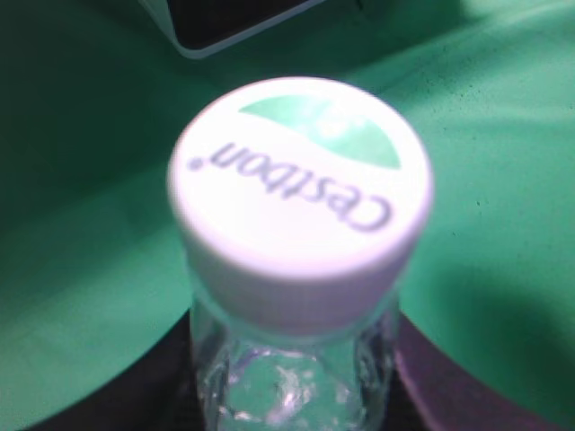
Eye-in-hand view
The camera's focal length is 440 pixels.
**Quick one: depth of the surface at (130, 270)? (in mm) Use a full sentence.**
The depth of the surface at (130, 270) is 362 mm.

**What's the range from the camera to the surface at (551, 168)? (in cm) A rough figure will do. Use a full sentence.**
Relative to the camera, the surface at (551, 168) sits at a depth of 42 cm.

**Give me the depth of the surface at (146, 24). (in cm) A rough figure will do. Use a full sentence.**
Looking through the camera, the surface at (146, 24) is about 47 cm away.

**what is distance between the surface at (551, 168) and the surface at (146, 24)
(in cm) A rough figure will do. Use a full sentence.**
The straight-line distance between the surface at (551, 168) and the surface at (146, 24) is 43 cm.

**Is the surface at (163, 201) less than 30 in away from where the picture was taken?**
Yes.

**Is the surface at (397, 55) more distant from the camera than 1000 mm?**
No.

